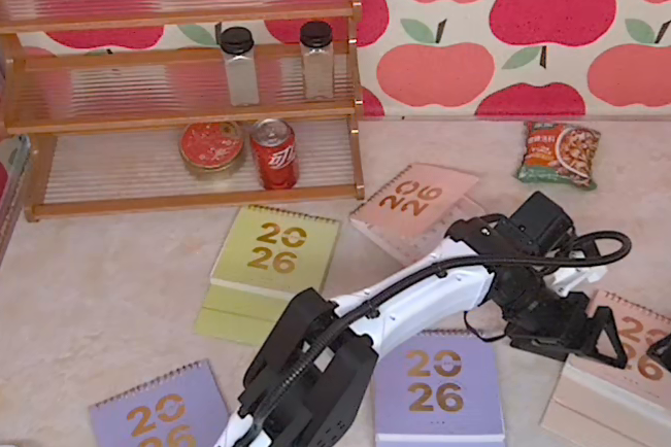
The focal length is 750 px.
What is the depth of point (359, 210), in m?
1.105
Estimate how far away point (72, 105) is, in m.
1.223
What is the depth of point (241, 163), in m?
1.142
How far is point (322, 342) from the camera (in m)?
0.593
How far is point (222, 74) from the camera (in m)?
0.991
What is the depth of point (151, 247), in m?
1.076
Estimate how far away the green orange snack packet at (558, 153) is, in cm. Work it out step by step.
Edges: (519, 148), (596, 158)
True size ≈ 11.4 cm
Apparent size = √((596 - 519)² + (158 - 148)²) = 78 px
Distance = focal length · true size / apparent size = 750 · 11.4 / 78 = 109.6 cm
